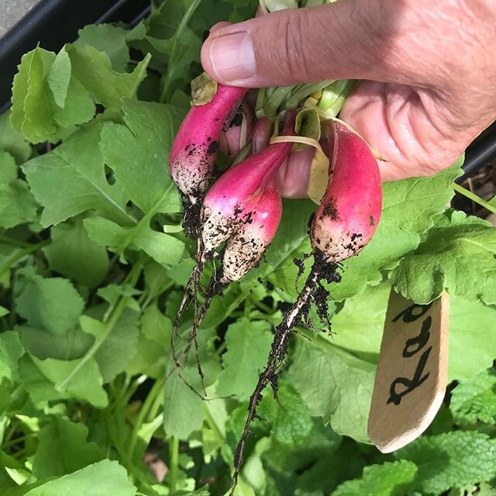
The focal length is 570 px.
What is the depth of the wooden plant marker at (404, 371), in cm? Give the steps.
Opposite edges: (412, 301), (387, 453)
Physical span across the line of sight ≈ 5.0 cm
Apparent span = sqrt((412 - 387)^2 + (453 - 301)^2) = 154 px
Distance = focal length * physical span / apparent span = 570 * 5.0 / 154 = 18.5 cm
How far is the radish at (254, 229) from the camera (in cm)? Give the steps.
Opposite edges: (280, 196), (219, 284)
Physical span across the line of sight ≈ 3.7 cm
Apparent span = sqrt((280 - 219)^2 + (284 - 196)^2) = 107 px
Distance = focal length * physical span / apparent span = 570 * 3.7 / 107 = 19.7 cm
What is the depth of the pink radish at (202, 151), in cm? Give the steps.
Opposite edges: (237, 87), (186, 233)
Physical span across the line of sight ≈ 5.4 cm
Apparent span = sqrt((237 - 186)^2 + (233 - 87)^2) = 155 px
Distance = focal length * physical span / apparent span = 570 * 5.4 / 155 = 19.9 cm
